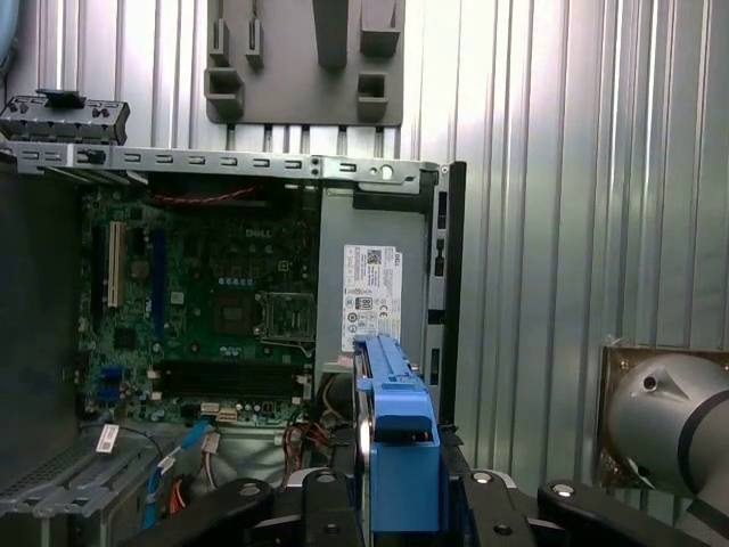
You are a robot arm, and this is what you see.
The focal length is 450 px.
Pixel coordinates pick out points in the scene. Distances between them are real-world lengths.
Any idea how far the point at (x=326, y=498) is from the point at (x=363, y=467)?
About 3.6 centimeters

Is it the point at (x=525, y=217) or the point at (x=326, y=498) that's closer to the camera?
The point at (x=326, y=498)

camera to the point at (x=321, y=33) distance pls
About 41.3 centimeters

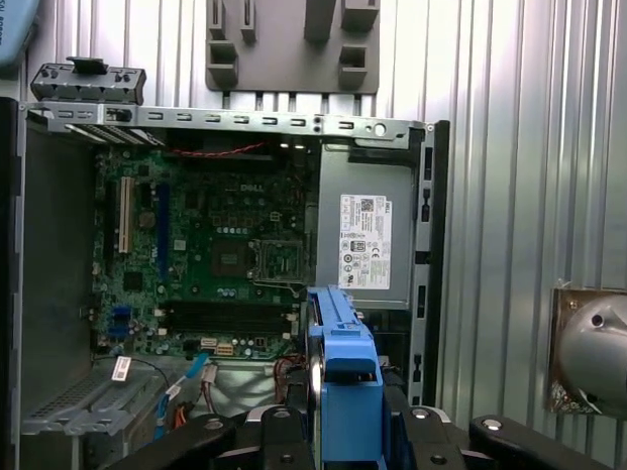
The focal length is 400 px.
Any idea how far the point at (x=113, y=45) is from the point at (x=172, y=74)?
About 7.7 centimeters

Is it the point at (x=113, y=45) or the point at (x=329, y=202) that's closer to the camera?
The point at (x=329, y=202)

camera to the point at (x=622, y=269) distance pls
About 50.4 centimeters

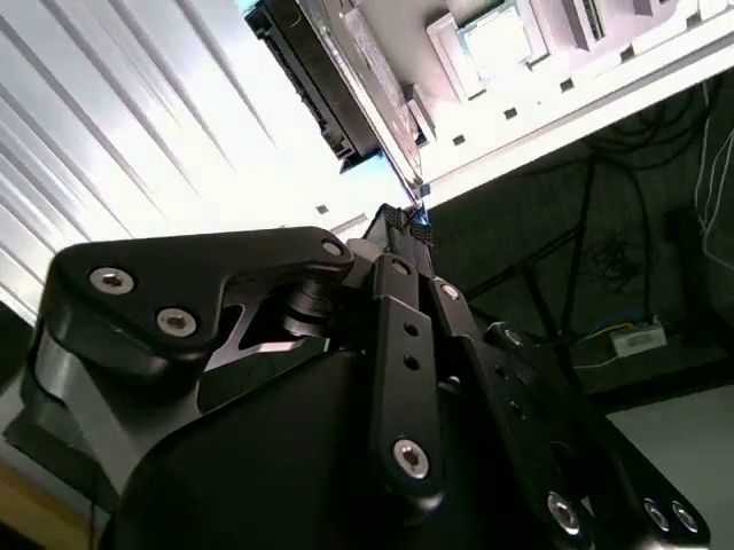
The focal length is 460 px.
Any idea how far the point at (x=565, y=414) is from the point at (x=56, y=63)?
About 38.8 centimeters

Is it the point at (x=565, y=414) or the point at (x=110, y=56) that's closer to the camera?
The point at (x=565, y=414)

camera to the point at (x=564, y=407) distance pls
About 10.2 centimeters

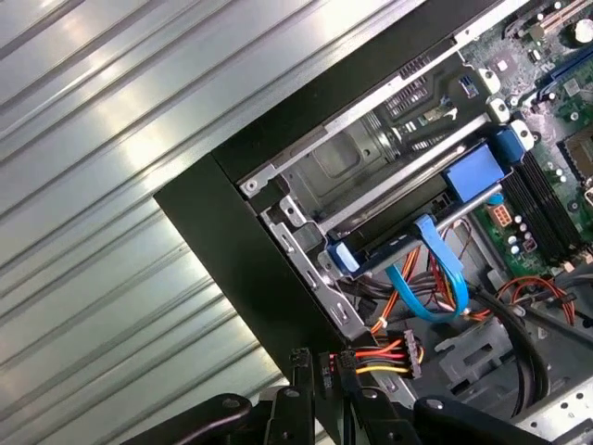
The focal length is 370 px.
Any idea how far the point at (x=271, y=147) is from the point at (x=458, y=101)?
About 12.5 centimeters

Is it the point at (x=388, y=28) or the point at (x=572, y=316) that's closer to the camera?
The point at (x=388, y=28)

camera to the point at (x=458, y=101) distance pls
About 22.1 centimeters

